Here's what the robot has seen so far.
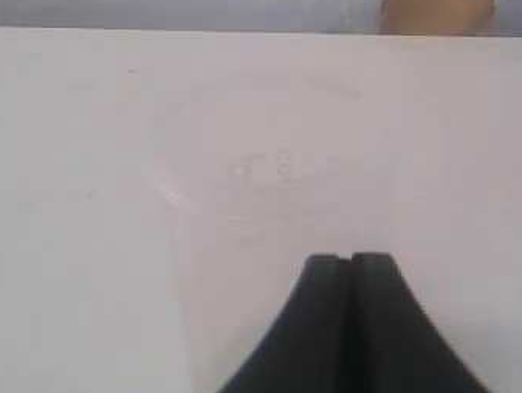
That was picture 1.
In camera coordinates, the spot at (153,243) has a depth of 0.467 m.
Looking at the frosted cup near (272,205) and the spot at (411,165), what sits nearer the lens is the frosted cup near (272,205).
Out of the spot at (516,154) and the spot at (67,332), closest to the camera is the spot at (67,332).
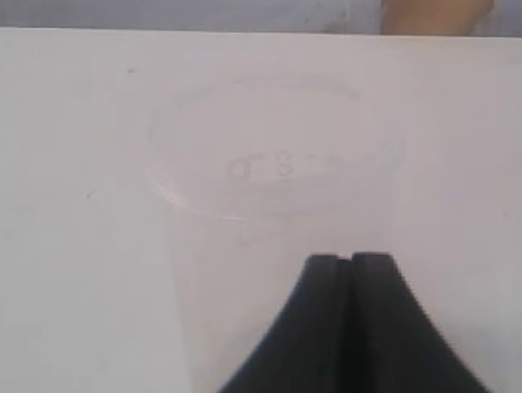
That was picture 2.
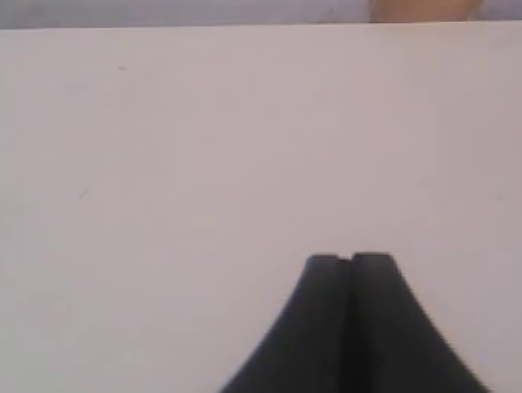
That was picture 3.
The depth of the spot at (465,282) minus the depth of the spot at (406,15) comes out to -0.338 m.
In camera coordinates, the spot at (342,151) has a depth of 0.517 m.
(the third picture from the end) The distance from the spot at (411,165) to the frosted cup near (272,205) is 0.282 m.
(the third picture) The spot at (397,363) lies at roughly 0.085 m from the camera.
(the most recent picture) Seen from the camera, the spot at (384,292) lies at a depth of 0.102 m.
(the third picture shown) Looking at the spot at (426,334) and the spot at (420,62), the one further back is the spot at (420,62).
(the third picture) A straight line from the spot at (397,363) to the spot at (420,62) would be 0.572 m long.
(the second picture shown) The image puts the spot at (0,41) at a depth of 0.755 m.
